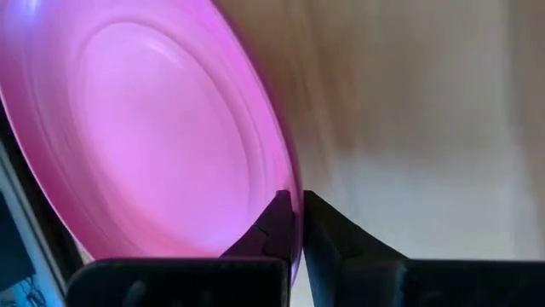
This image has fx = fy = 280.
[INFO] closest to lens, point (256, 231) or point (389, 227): Point (256, 231).
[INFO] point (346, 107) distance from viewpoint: 5.2 inches.
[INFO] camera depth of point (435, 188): 5.0 inches.
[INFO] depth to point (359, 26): 4.7 inches.
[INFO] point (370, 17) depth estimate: 4.6 inches.
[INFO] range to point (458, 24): 4.2 inches.
